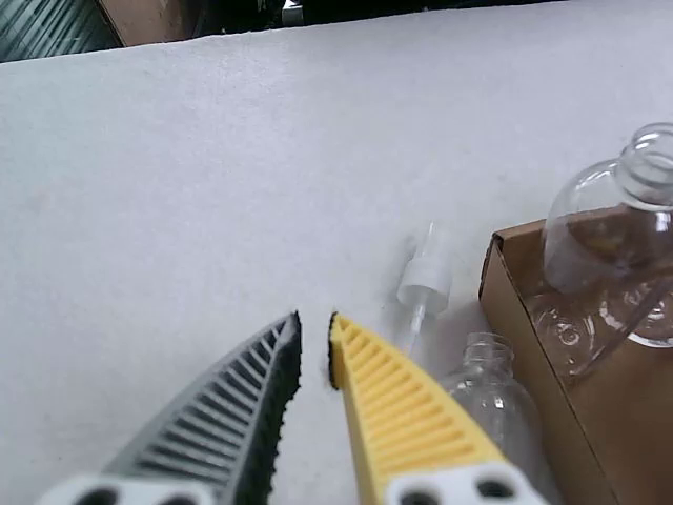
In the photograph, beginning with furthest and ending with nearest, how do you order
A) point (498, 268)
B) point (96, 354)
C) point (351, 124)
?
1. point (351, 124)
2. point (96, 354)
3. point (498, 268)

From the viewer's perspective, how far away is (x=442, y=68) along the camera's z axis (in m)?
0.333

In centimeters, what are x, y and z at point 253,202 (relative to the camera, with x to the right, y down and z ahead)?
(-5.0, -3.1, 28.4)

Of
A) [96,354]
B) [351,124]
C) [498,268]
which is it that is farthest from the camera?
[351,124]

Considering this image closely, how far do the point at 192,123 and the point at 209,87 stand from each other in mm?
41

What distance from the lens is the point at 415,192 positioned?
26.8 cm

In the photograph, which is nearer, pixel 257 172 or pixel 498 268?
pixel 498 268

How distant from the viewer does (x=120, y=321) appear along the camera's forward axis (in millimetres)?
249

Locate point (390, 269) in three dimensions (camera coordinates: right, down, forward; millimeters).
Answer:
(27, 8, 240)

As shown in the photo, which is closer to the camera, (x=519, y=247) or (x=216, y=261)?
(x=519, y=247)

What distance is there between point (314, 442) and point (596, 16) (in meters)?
0.346

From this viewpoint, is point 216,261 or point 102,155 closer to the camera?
point 216,261

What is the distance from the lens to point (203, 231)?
27.6 cm

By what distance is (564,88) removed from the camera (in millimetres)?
300

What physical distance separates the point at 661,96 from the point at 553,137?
7.3 cm

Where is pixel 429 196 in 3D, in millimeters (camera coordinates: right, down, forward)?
(51, -33, 265)

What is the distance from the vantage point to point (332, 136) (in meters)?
0.307

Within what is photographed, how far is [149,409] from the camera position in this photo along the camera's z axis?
0.719 ft

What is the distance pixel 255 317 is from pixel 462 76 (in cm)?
21.6

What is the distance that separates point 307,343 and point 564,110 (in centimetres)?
20.8

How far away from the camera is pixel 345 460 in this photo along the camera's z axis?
0.635ft

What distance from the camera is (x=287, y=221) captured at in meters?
0.271

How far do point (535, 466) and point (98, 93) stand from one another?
1.299ft
